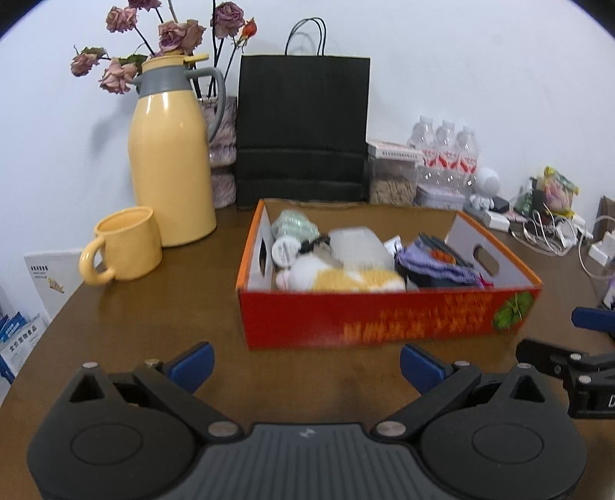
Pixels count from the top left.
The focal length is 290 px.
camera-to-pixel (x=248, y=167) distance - 53.6 centimeters
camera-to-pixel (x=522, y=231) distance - 58.9 centimeters
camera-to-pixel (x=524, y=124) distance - 55.5 centimeters
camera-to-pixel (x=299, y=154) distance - 52.6 centimeters
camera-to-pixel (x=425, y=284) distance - 29.1 centimeters
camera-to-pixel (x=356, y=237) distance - 35.4 centimeters
